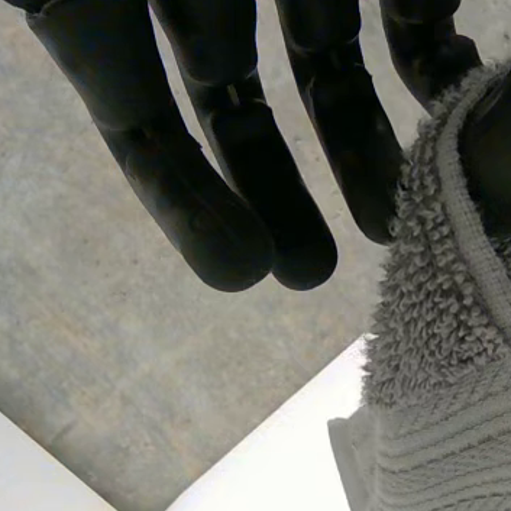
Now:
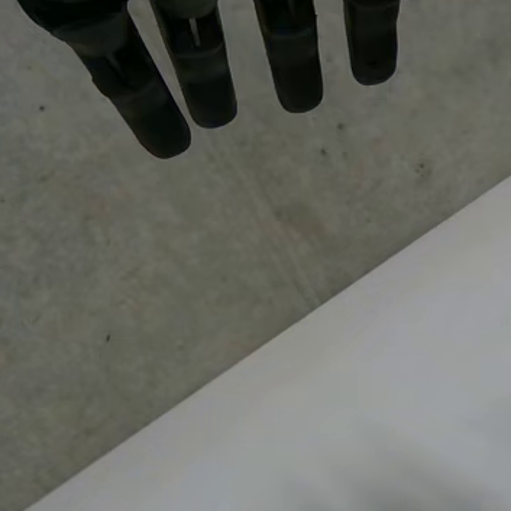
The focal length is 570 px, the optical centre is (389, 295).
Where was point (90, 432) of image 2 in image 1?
[324, 335]
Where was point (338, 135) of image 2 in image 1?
out of view
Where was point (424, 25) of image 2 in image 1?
out of view
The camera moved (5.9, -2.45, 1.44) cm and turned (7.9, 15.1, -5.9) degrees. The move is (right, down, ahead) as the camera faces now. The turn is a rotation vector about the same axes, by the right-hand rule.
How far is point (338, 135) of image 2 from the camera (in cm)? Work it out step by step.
Match in image 1: out of view, so can't triangulate
Depth ≈ 68.1 cm
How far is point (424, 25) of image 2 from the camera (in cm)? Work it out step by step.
Match in image 1: out of view, so can't triangulate
Depth ≈ 72.7 cm
